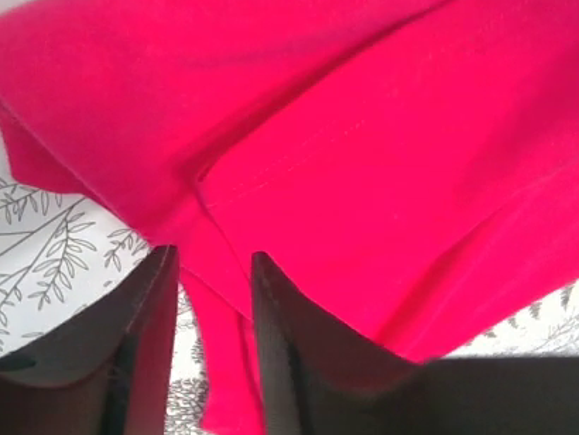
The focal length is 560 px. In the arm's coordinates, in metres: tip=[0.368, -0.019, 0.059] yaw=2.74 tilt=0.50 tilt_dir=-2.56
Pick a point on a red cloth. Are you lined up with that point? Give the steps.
Red cloth: pixel (397, 82)
Where the gripper would land: (180, 204)
Error right in the image: about 0.072 m
Error up in the image: about 0.036 m
Image right, in the arm's axes = (cos(yaw), sin(yaw)) = (cos(2.74), sin(2.74)) = (-0.920, 0.391)
Image up, in the arm's axes = (-sin(yaw), cos(yaw)) = (-0.391, -0.920)
Move = error right * image right + error up * image up = 0.072 * (-0.920, 0.391) + 0.036 * (-0.391, -0.920) = (-0.080, -0.005) m
New position = tip + move = (0.368, -0.019) + (-0.080, -0.005) = (0.288, -0.024) m
Distance to move = sqrt((-0.080)^2 + (-0.005)^2) = 0.080 m
Lined up (within 0.02 m)? 0.080 >= 0.02, so no
